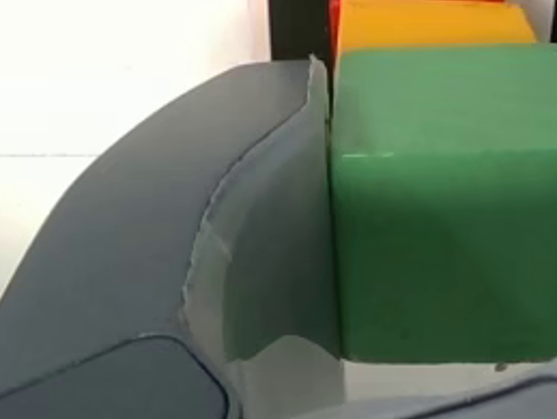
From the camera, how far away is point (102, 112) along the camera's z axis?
0.829 ft

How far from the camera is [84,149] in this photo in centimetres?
26.0

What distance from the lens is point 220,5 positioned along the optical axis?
0.232 metres

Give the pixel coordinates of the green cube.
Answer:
(465, 198)

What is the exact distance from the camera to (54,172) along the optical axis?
266mm

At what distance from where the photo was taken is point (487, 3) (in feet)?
0.583

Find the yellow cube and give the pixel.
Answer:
[433, 26]

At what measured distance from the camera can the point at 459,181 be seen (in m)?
0.113

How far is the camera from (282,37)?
236 mm

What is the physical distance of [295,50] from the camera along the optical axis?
0.238 metres
